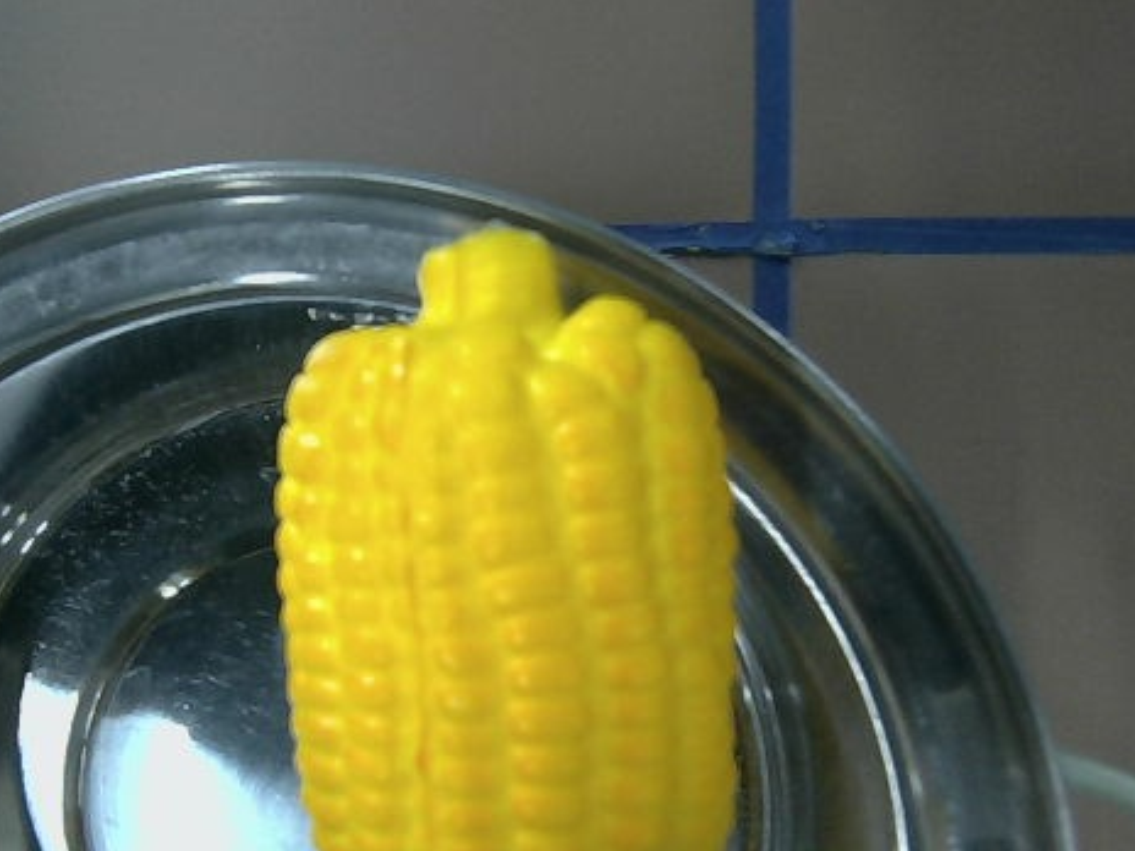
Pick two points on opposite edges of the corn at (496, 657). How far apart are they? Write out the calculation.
True size: about 5.0 cm
Edges: (287, 657), (732, 657)
Size in the image = 732 - 287 = 445 px
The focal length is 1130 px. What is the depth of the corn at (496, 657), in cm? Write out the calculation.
Depth = focal length * true size / size in the image = 1130 * 5.0 / 445 = 12.7 cm
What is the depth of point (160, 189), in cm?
18.4
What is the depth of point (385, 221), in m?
0.18
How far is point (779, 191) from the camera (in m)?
0.31
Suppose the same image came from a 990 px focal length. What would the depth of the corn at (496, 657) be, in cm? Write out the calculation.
Depth = focal length * true size / size in the image = 990 * 5.0 / 445 = 11.1 cm
